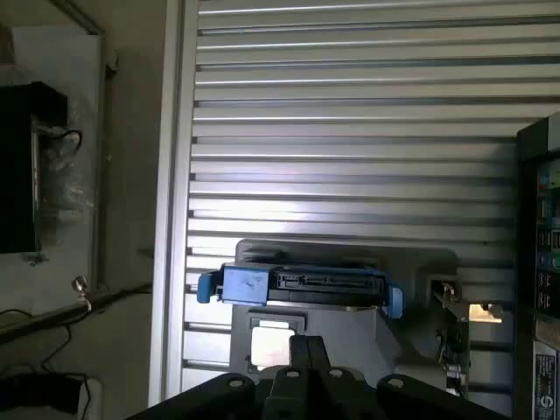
Report the depth value at the point at (282, 241).
(A) 0.180 metres
(B) 0.716 metres
(C) 0.359 metres
Answer: C
How far does the camera sit from the point at (85, 33)?
(A) 0.665 metres
(B) 2.112 metres
(C) 1.185 metres
Answer: C
Is the separation between the point at (544, 108) and the camera under 0.2 metres?
(A) No
(B) Yes
Answer: A
Along the viewing direction, how far away is the point at (189, 305)?
(A) 0.369 metres
(B) 0.171 metres
Answer: A
How far is the point at (540, 24) from me, looking through this camera?
(A) 0.560 metres
(B) 0.118 metres
(C) 0.198 metres
(D) 0.333 metres
Answer: D
distance camera the point at (176, 237)
(A) 0.802 metres
(B) 0.550 metres
(C) 0.377 metres
Answer: C
